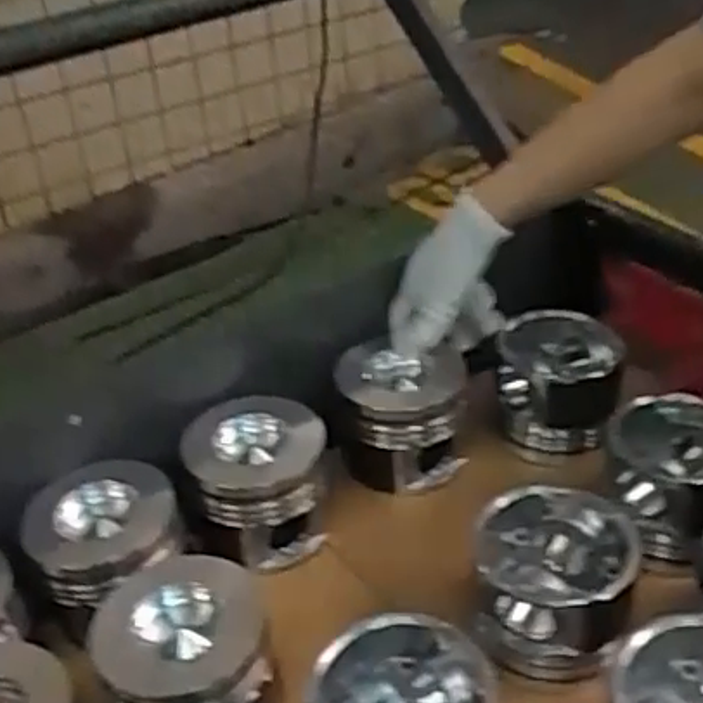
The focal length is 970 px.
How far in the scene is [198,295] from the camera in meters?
2.18

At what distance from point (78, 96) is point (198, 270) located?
0.54 meters

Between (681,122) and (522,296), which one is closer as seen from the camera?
(681,122)

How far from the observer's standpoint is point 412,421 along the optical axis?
804 millimetres

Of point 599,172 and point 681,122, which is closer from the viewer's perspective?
point 681,122

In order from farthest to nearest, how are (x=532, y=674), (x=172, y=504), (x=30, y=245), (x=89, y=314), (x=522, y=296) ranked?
(x=30, y=245) → (x=89, y=314) → (x=522, y=296) → (x=172, y=504) → (x=532, y=674)

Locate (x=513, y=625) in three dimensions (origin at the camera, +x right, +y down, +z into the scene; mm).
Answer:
(111, 189, 658)

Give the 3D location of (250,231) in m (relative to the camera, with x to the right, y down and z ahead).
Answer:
(-0.260, -0.309, 2.515)

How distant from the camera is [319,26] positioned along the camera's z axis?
8.175 ft

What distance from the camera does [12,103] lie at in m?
2.29

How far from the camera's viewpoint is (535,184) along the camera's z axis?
925 millimetres

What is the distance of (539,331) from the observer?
89.3cm

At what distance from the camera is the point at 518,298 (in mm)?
1035

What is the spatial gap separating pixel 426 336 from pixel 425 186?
1.67 meters

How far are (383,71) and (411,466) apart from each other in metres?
1.93

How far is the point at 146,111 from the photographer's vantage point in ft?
7.69

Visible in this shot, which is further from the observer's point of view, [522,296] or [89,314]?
[89,314]

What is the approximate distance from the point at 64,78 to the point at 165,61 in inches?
9.53

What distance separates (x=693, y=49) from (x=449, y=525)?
403 mm

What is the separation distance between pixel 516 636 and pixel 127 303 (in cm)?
166.7

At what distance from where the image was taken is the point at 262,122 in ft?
7.97

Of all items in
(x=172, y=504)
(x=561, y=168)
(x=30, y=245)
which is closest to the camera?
(x=172, y=504)

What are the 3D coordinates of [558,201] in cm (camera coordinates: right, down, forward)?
(19.9, -14.4, 92.8)
